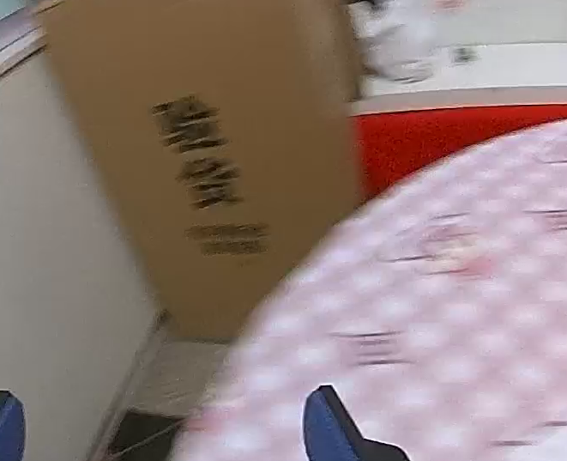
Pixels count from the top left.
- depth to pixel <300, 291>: 27 centimetres
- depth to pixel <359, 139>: 121 centimetres
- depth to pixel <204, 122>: 85 centimetres
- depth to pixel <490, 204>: 30 centimetres
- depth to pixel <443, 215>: 30 centimetres
